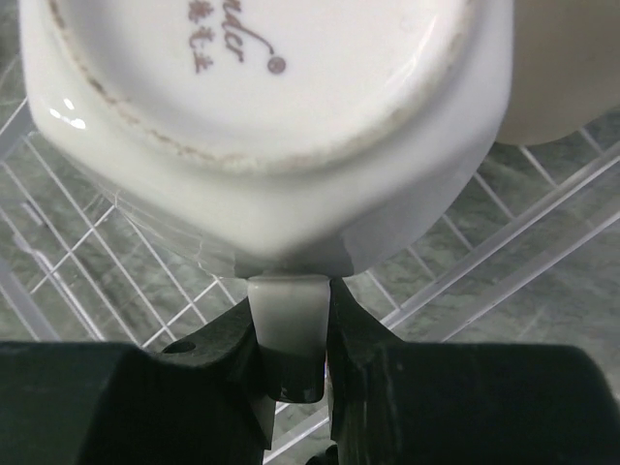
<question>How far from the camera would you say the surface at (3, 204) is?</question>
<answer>around 32.9 centimetres</answer>
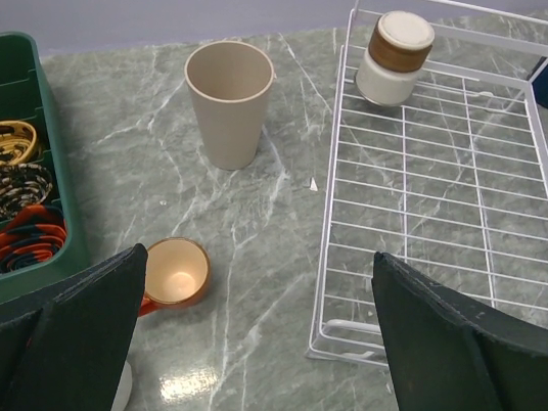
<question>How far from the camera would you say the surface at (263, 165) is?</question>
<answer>around 49.4 centimetres</answer>
